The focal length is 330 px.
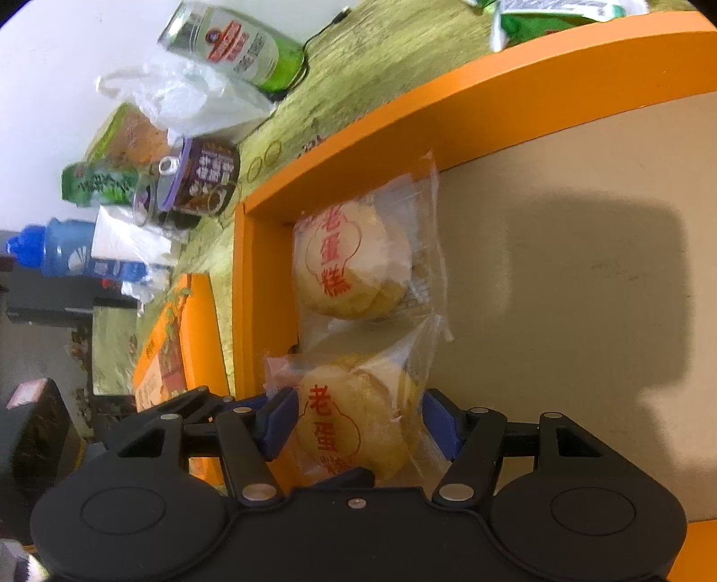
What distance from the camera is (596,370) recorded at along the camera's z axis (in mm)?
124

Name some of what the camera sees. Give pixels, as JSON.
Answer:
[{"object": "blue bottle", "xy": [58, 250]}]

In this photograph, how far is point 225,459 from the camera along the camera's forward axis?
67mm

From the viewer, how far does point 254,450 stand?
0.072m

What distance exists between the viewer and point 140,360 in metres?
0.528

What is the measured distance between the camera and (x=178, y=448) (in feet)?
0.222

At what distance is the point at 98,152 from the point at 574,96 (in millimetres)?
598

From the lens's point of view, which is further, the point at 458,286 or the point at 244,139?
the point at 244,139

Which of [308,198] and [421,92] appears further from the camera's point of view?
[308,198]

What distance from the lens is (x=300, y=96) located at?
29.5cm

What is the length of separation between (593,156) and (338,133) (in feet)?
0.457

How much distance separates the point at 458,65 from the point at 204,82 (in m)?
0.255

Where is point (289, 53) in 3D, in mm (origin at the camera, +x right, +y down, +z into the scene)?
(-76, -281, 275)

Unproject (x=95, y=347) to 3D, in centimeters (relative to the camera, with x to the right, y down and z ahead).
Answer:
(-84.7, 10.5, 82.6)

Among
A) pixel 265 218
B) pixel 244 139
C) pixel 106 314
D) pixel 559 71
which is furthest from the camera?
pixel 106 314

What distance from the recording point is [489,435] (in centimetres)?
7.8

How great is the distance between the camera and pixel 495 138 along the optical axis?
15.0 centimetres

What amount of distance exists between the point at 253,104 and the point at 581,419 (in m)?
0.399
